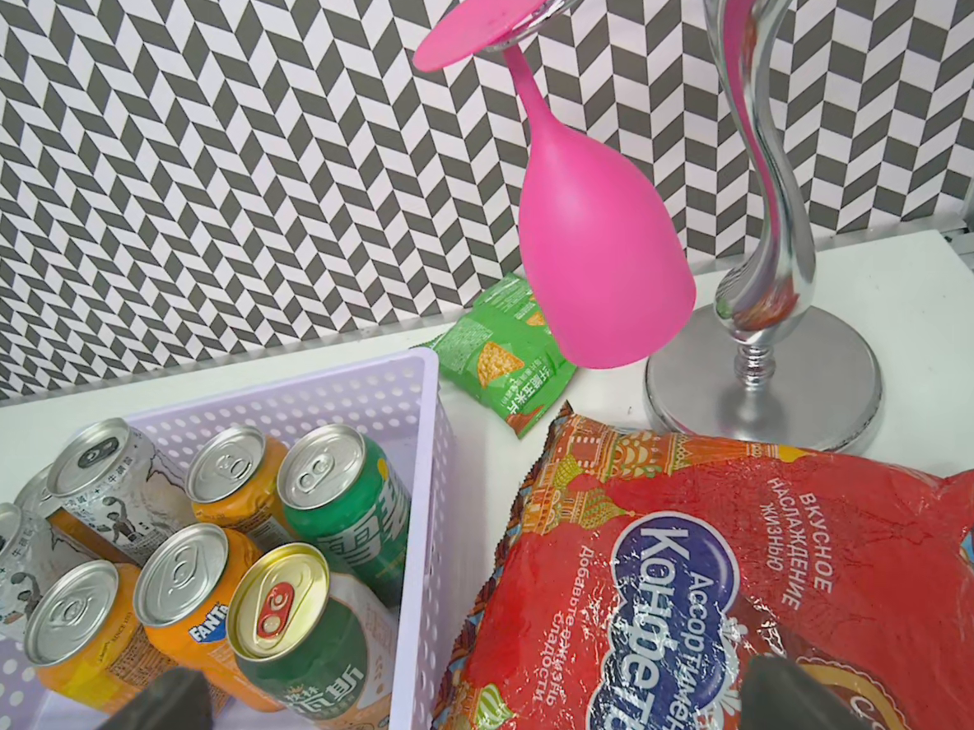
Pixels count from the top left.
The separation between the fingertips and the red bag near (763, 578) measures 23.6 cm.
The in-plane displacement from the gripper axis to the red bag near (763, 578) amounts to 15.3 cm right and 11.7 cm down.
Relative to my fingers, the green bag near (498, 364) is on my right.
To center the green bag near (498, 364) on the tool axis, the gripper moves 4.3 cm right and 11.0 cm down.
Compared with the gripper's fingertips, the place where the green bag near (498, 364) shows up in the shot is higher.
